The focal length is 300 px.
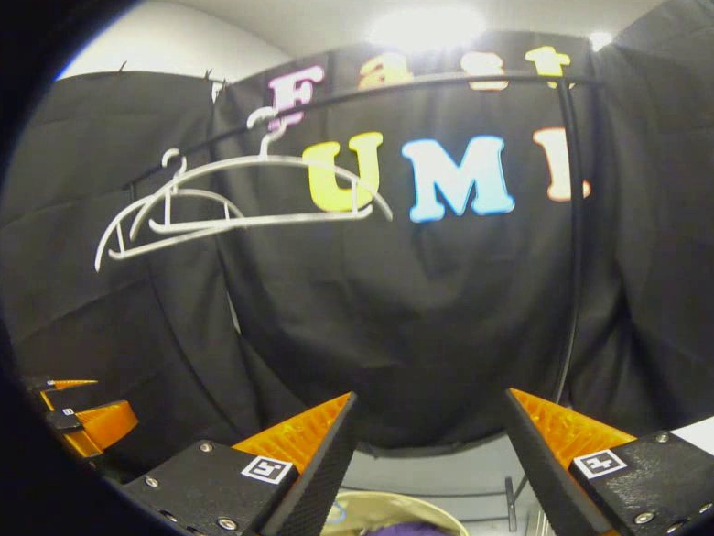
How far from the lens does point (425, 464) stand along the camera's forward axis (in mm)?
1017

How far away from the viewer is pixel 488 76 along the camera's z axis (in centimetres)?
26.7

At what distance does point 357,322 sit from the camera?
102.2 centimetres

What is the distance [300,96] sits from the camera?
3.365 ft

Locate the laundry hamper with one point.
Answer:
(349,523)

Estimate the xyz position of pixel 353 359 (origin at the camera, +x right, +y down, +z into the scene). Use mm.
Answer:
(-23, 390, 1047)

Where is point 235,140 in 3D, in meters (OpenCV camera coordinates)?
(-0.573, -0.624, 1.109)

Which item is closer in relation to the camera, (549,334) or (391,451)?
(549,334)

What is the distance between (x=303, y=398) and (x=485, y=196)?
3.786 ft

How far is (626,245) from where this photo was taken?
0.646 meters

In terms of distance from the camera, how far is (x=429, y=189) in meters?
0.891

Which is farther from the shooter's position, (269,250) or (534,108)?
(269,250)

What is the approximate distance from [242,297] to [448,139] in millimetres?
1034

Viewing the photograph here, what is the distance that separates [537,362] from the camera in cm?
87.8

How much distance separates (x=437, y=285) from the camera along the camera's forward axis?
0.926m

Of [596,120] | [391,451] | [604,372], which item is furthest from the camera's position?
[391,451]

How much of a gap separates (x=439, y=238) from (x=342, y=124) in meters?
0.613

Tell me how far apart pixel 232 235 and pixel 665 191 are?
5.137 feet
